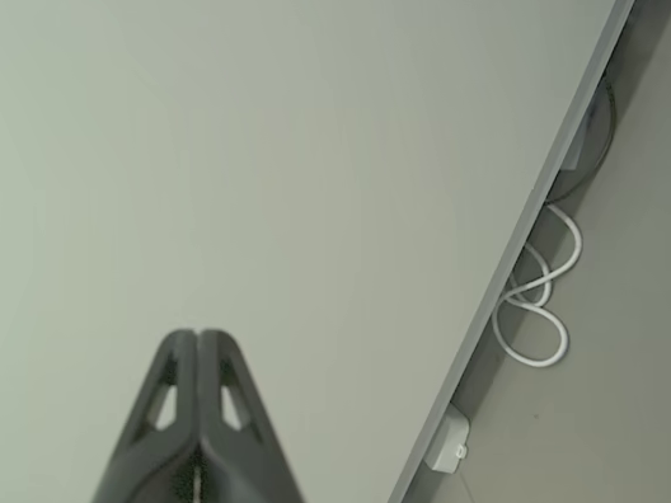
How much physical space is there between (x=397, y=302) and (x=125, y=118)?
406 mm

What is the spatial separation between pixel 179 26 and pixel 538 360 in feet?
1.968

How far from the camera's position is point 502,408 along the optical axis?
90.8 centimetres

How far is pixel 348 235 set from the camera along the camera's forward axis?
0.776 meters

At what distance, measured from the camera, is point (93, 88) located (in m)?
0.638

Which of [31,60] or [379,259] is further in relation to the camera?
[379,259]

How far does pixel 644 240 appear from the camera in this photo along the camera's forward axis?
29.30 inches

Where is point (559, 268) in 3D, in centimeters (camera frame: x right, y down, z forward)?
(27.7, 2.4, 85.9)

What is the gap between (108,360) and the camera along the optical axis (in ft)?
2.538

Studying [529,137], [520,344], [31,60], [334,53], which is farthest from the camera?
[520,344]

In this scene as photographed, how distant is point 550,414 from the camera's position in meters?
0.815

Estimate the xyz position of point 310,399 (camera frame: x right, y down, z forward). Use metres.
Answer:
(-0.035, 0.207, 0.868)

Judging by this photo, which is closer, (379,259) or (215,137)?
(215,137)

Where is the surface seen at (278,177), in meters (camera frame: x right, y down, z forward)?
(-0.067, -0.085, 0.726)

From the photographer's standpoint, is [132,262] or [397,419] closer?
[132,262]

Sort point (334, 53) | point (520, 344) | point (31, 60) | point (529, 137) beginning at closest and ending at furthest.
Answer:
1. point (31, 60)
2. point (334, 53)
3. point (529, 137)
4. point (520, 344)

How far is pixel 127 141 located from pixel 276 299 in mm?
266

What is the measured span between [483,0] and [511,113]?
0.126 meters

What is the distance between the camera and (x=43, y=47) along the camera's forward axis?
61.1cm

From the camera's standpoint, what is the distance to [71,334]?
0.746 metres

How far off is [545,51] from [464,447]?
55.6 centimetres

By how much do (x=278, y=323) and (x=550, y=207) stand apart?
15.10 inches

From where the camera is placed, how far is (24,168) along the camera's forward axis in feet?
2.138
